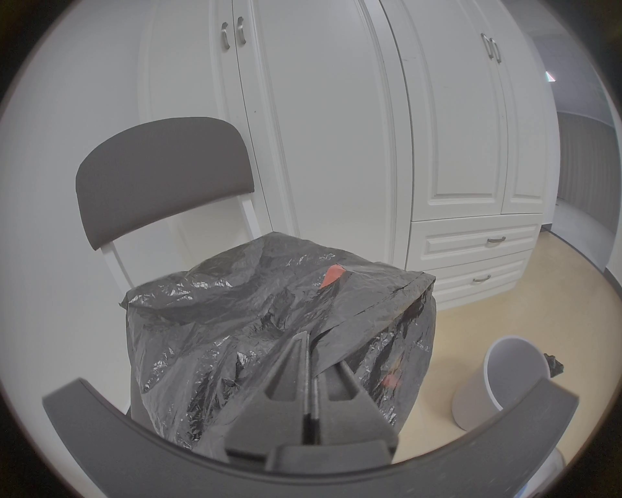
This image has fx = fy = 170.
Q1. Camera-to-point (417,124) range? A rough figure will do.
A1. about 31 centimetres

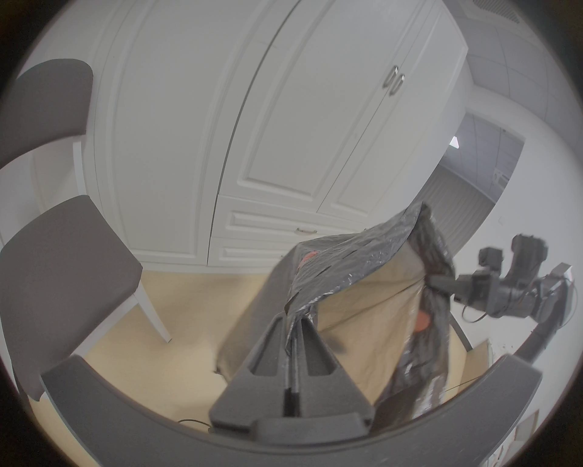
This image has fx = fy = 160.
Q2. Camera-to-point (154,265) range? A rough figure will do.
A2. about 55 centimetres

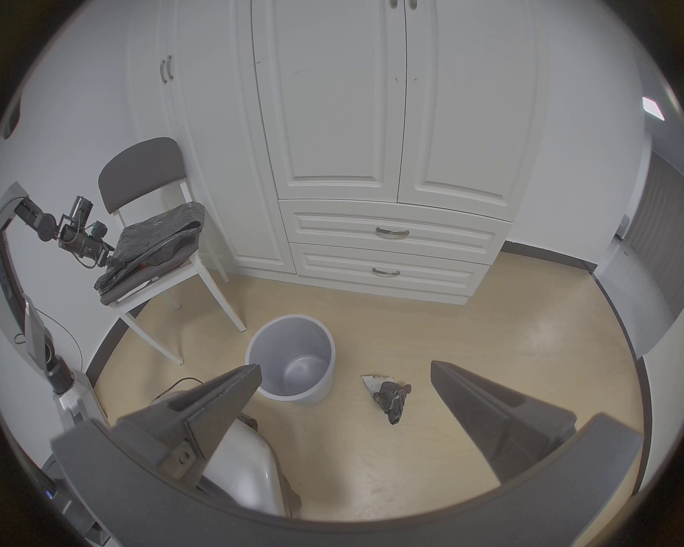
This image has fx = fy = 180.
Q3. Camera-to-point (198,326) range? A rough figure will do.
A3. about 73 centimetres

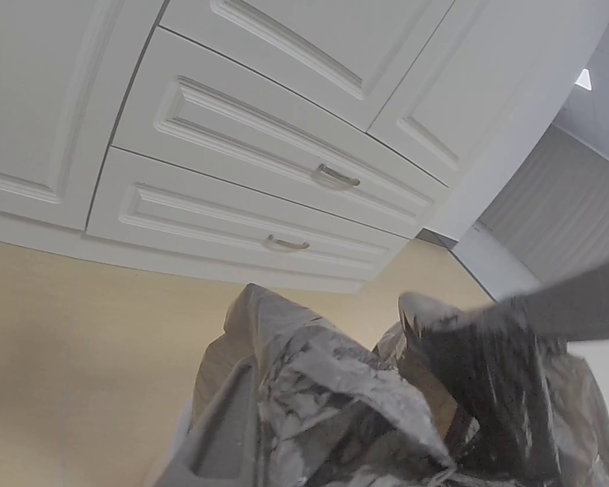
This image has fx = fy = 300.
Q4. Camera-to-point (170,417) range? A rough figure will do.
A4. about 41 centimetres

